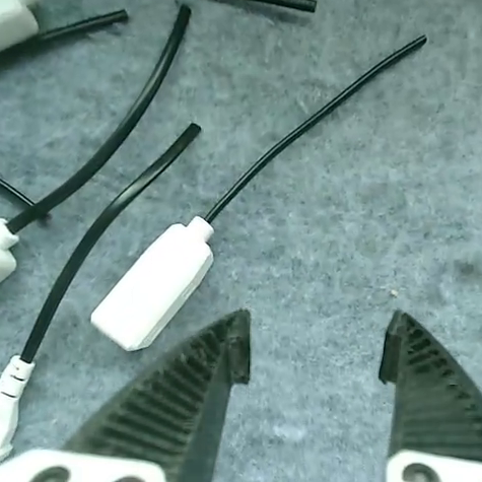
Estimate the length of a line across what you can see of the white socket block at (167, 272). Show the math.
True size: about 5.7 cm
Endpoints: (112, 339), (208, 224)
Size in the image = sqrt((208 - 112)^2 + (339 - 224)^2) = 150 px
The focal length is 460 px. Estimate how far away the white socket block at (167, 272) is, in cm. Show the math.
Depth = focal length * true size / size in the image = 460 * 5.7 / 150 = 17.5 cm
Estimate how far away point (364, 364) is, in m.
0.197
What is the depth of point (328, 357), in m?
0.197
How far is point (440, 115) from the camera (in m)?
0.211
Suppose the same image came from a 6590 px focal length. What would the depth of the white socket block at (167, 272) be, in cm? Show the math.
Depth = focal length * true size / size in the image = 6590 * 5.7 / 150 = 250.4 cm
